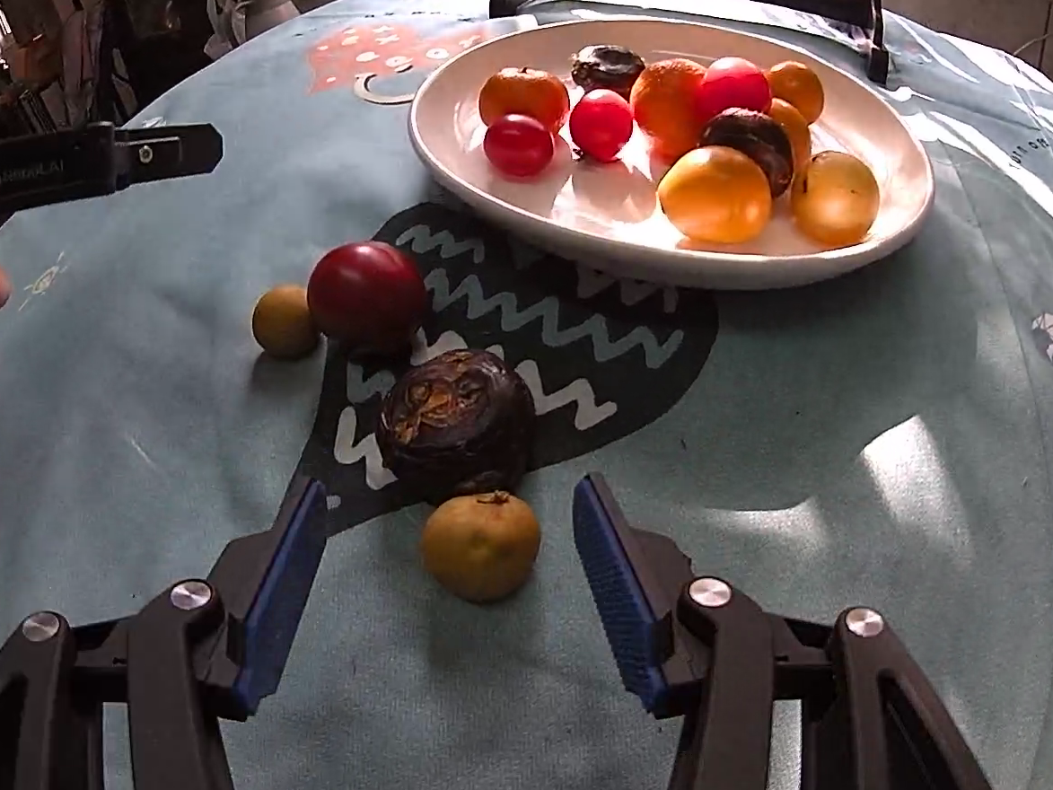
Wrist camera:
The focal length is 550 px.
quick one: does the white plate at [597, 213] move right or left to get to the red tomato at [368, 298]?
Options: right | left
left
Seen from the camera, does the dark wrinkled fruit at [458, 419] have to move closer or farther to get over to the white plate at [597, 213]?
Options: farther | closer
farther
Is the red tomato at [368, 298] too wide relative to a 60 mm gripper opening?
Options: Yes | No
No
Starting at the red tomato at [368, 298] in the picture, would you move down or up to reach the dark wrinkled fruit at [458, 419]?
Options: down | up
down
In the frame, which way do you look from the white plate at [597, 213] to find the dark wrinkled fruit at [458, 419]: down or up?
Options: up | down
down
